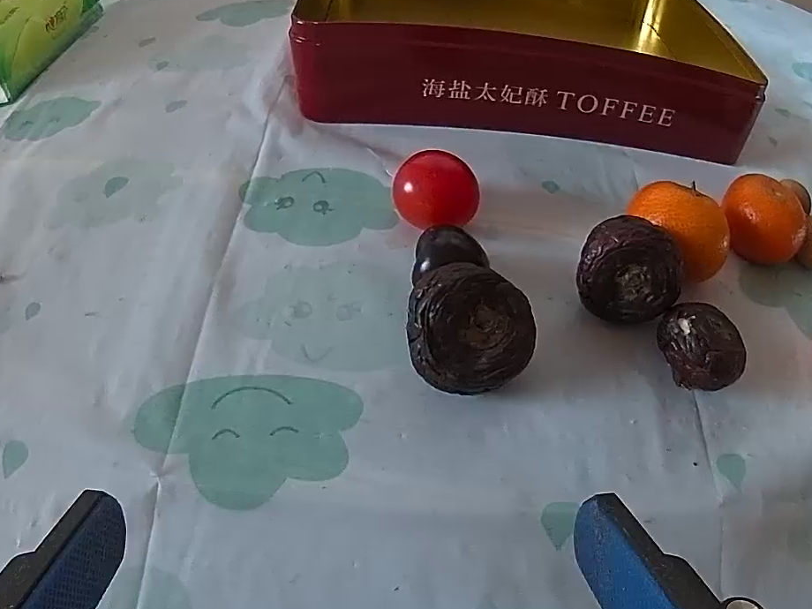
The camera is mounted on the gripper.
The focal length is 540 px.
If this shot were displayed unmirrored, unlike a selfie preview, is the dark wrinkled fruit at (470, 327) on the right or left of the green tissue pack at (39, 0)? Right.
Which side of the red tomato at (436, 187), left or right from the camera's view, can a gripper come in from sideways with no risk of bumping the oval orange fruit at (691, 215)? Left.
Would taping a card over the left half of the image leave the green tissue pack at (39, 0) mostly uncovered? No.
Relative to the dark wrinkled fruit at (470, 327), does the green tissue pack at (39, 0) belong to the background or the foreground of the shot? The background.
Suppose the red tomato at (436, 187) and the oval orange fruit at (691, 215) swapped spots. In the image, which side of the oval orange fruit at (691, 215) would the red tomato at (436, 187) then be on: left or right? Right.
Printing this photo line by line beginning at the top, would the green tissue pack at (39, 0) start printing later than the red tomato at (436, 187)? No.
